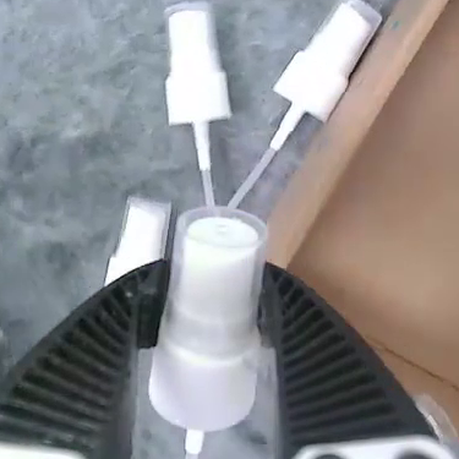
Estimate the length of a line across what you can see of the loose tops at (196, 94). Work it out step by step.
Actual span ≈ 7.1 cm
Opposite edges: (185, 2), (206, 172)
Apparent span = sqrt((206 - 185)^2 + (172 - 2)^2) = 171 px
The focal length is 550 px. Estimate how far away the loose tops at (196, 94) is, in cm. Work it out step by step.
Depth = focal length * actual span / apparent span = 550 * 7.1 / 171 = 22.8 cm
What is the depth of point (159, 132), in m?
0.237
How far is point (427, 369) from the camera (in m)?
0.252
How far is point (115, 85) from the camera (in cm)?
23.5
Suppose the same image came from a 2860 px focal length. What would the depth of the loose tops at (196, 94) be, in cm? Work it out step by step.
Depth = focal length * actual span / apparent span = 2860 * 7.1 / 171 = 118.7 cm
